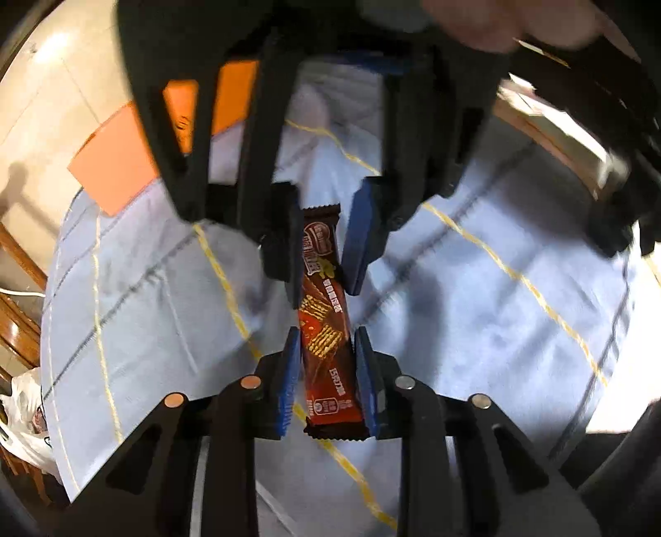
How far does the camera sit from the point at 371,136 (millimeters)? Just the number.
231

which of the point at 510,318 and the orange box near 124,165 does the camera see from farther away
orange box near 124,165

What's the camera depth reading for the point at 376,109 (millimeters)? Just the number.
261

